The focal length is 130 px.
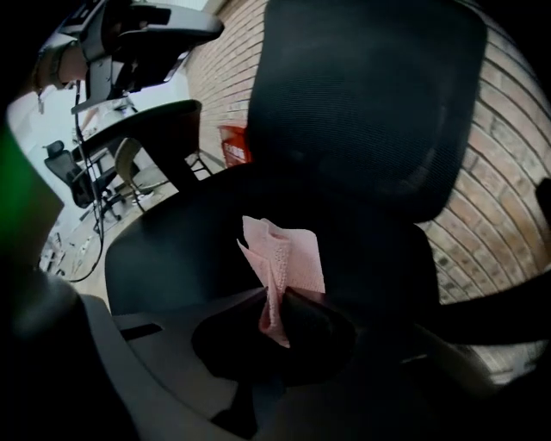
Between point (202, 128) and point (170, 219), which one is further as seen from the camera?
point (202, 128)

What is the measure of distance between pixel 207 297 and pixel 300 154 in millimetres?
278

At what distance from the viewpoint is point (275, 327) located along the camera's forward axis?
0.092 m

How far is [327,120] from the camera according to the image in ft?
0.624

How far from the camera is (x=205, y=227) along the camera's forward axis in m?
0.166

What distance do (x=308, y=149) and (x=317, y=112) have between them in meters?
0.072

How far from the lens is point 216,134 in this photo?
1.110 m

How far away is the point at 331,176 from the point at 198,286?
271 mm

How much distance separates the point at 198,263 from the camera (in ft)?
0.432

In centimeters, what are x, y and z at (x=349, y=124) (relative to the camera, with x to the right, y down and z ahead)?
(11.8, -15.8, 17.5)

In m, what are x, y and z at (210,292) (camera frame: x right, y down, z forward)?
(-0.070, 0.076, 0.114)

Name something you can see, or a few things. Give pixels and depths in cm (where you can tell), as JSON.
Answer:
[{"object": "seat", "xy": [164, 250], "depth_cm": 13.6}, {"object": "cloth", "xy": [282, 258]}]

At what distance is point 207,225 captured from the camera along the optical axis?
0.554 feet

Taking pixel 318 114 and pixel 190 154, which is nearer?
pixel 318 114

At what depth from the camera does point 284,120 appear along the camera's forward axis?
22.5 cm

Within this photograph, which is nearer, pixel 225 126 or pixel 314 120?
pixel 314 120

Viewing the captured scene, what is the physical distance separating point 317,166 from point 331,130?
7.3cm

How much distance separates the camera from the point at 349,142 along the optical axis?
188 mm
